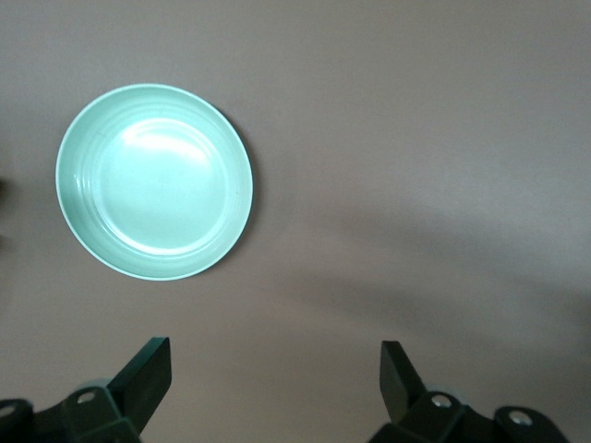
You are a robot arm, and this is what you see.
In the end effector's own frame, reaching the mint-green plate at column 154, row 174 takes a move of 143 millimetres left, 97 millimetres up and 224 millimetres forward.
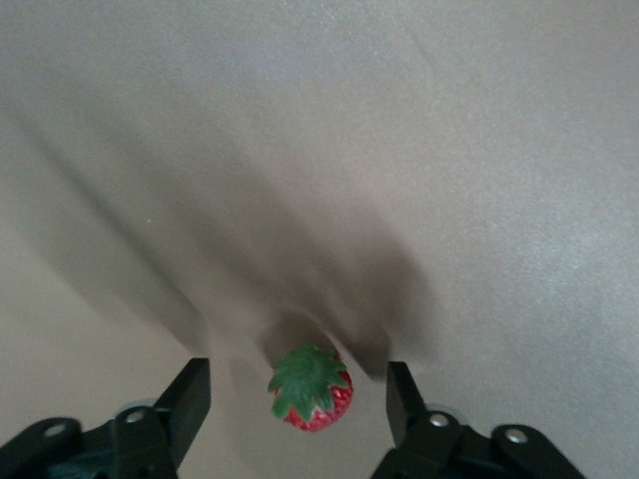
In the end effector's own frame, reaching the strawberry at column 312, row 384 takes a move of 7 millimetres right, 15 millimetres up and 27 millimetres back.
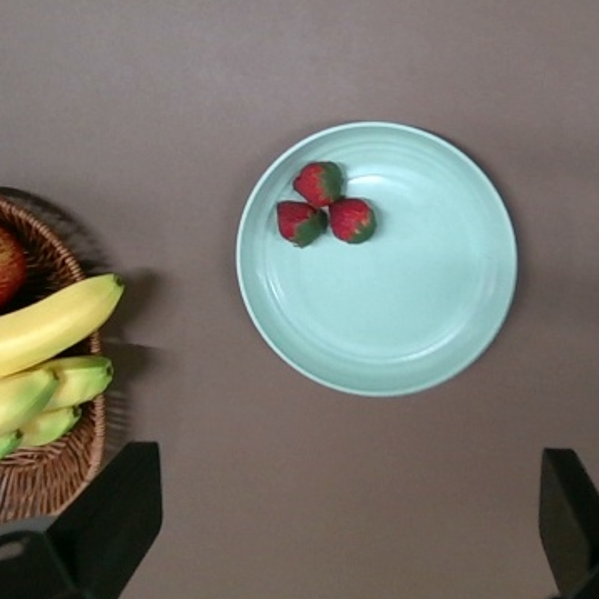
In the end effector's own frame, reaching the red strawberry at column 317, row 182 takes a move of 41 millimetres left, 77 millimetres up and 284 millimetres forward.
